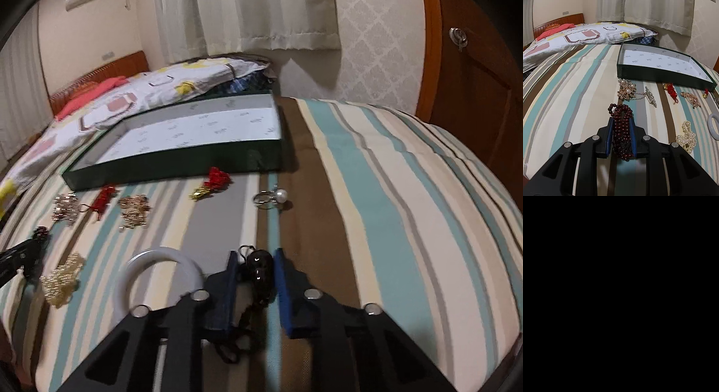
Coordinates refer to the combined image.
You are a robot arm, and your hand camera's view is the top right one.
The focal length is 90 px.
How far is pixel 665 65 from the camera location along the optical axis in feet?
0.897

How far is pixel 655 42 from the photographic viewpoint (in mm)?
906

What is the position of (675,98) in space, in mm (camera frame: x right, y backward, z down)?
(115, -171, 0)

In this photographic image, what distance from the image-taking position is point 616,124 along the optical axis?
116 mm

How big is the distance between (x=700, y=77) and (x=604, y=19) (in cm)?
155.3

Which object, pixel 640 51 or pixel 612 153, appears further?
pixel 640 51

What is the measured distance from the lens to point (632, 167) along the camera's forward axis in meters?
0.093

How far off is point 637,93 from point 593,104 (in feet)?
0.278

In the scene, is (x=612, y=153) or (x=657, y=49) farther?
(x=657, y=49)

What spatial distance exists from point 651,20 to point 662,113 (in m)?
0.997

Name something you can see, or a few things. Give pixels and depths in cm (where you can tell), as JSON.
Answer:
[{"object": "green box", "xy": [665, 75], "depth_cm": 19.0}, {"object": "dark red bead bracelet", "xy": [621, 120]}, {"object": "striped bed", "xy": [569, 93], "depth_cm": 17.3}]

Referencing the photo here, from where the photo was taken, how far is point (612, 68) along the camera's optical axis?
9.35 inches

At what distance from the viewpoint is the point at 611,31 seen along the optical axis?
618mm

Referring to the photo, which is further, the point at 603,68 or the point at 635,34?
the point at 635,34

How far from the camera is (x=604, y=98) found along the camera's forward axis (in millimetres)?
169

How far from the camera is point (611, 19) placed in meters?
0.987

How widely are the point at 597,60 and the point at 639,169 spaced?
0.291m

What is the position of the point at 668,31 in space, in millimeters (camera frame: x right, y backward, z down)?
(504, -703, -710)
